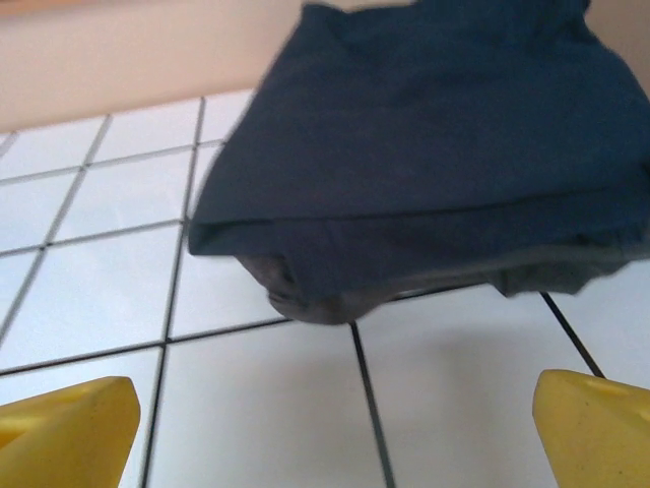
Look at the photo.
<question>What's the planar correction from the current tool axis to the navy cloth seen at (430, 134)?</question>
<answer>You'd move 2.0 inches to the right and 1.3 inches up.</answer>
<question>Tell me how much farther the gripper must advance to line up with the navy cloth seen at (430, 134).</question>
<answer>5.5 inches more.</answer>
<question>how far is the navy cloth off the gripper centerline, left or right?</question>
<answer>Something like 2.0 inches to the right.</answer>
